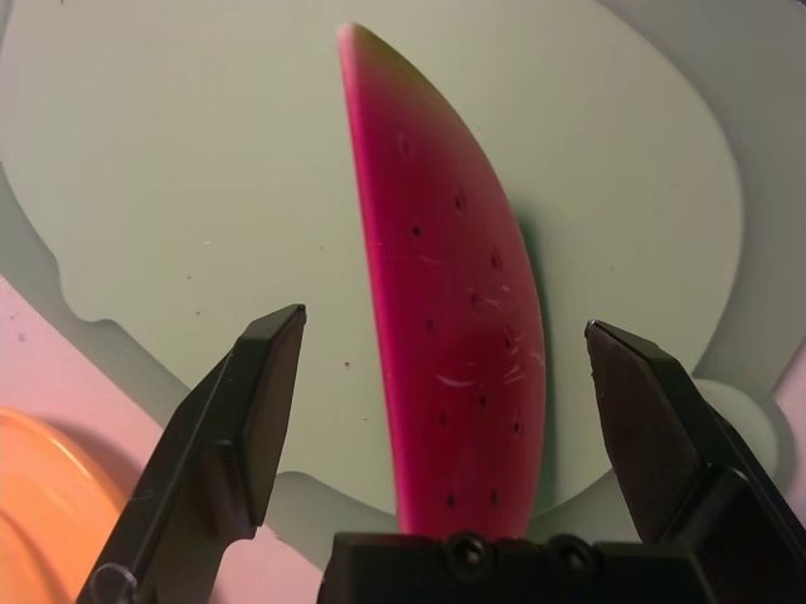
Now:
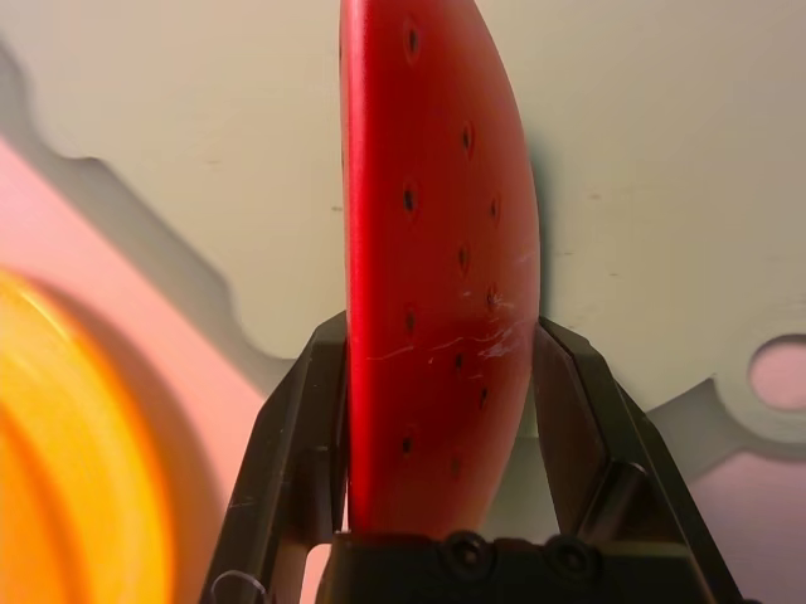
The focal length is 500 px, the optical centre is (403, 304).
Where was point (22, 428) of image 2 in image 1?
[52, 564]
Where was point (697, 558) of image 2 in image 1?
on the gripper
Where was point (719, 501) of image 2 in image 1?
hidden
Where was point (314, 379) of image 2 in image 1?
on the gripper
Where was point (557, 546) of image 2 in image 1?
on the gripper
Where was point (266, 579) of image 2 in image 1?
on the gripper
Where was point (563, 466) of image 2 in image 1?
on the gripper
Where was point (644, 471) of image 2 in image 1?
on the gripper
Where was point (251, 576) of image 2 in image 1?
on the gripper
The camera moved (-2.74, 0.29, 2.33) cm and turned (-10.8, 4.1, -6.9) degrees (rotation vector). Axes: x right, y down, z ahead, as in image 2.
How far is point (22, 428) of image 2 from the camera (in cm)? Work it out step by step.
Same point in image 1: (52, 564)
Lens distortion: small
Corrected for the turn = (52, 564) rotated by (10.8, -4.1, 6.9) degrees = (0, 420)
Disparity in x = 0 − 22 = -22 px
Pixels from centre = 0 − 403 = -403 px
Depth = (focal length × move right − pixels from centre × move ahead) / disparity = (500 × (-2.74) − (-403) × 2.33) / (-22) = (-1370 − (-938.99)) / (-22) = -431.01 / (-22) = 19.6 cm
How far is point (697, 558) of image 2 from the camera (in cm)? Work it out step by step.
Same point in image 1: it moves with the camera, so can't triangulate
Estimated depth ≈ 6.4 cm
